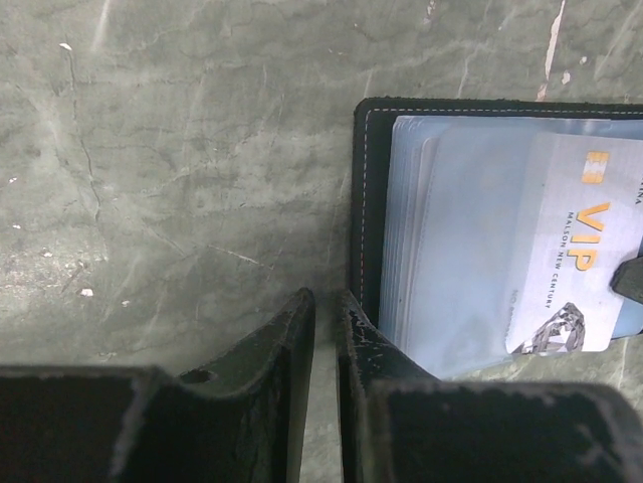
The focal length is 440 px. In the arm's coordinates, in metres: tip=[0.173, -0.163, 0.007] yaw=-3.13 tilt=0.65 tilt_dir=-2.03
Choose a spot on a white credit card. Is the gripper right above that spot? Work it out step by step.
White credit card: at (574, 242)
Going straight down, the gripper lands at: (320, 290)
Gap right in the picture ≈ 0.092 m
Gap up in the picture ≈ 0.015 m
Picture right, in the arm's axes = (cos(yaw), sin(yaw)) = (cos(-3.13), sin(-3.13)) = (-1.000, -0.012)
Picture up, in the arm's axes = (-sin(yaw), cos(yaw)) = (0.012, -1.000)
Move = gap right · picture right + gap up · picture up = 0.092 · (-1.000, -0.012) + 0.015 · (0.012, -1.000) = (-0.092, -0.016) m
Goal = tip + move = (0.173, -0.163) + (-0.092, -0.016) = (0.081, -0.179) m
Distance to move = √((-0.092)² + (-0.016)²) = 0.093 m
Lined up (within 0.02 m)? 0.093 ≥ 0.02, so no
